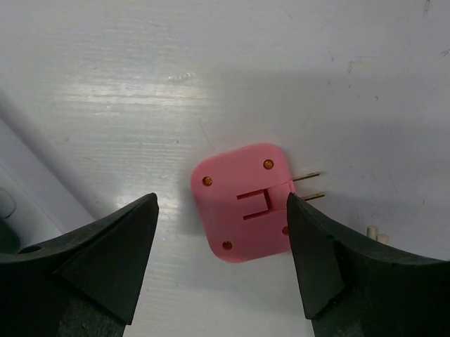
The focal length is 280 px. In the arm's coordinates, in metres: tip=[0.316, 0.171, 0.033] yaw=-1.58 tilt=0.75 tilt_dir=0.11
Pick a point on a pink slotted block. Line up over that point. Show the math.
Pink slotted block: pixel (241, 207)
Spot straight below the gripper: (223, 197)
Offset right in the image ≈ 0.010 m
Offset up in the image ≈ -0.006 m
Image right, in the arm's axes = (cos(yaw), sin(yaw)) = (cos(-1.58), sin(-1.58)) = (-0.009, -1.000)
Image up, in the arm's axes = (-sin(yaw), cos(yaw)) = (1.000, -0.009)
Move = offset right × image right + offset up × image up = 0.010 × (-0.009, -1.000) + (-0.006) × (1.000, -0.009) = (-0.006, -0.010) m
New position = tip + move = (0.316, 0.171) + (-0.006, -0.010) = (0.310, 0.161) m
Length of the move = √((-0.006)² + (-0.010)²) = 0.012 m
Lined up before the move (within 0.02 m)? 0.012 < 0.02, so yes
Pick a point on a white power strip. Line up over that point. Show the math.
White power strip: pixel (41, 210)
Spot straight below the gripper: (223, 197)
Offset right in the image ≈ -0.101 m
Offset up in the image ≈ -0.006 m
Image right, in the arm's axes = (cos(yaw), sin(yaw)) = (cos(-1.58), sin(-1.58)) = (-0.009, -1.000)
Image up, in the arm's axes = (-sin(yaw), cos(yaw)) = (1.000, -0.009)
Move = offset right × image right + offset up × image up = -0.101 × (-0.009, -1.000) + (-0.006) × (1.000, -0.009) = (-0.005, 0.101) m
New position = tip + move = (0.316, 0.171) + (-0.005, 0.101) = (0.311, 0.272) m
Length of the move = √((-0.005)² + 0.101²) = 0.101 m
Lined up before the move (within 0.02 m)? 0.101 ≥ 0.02, so no
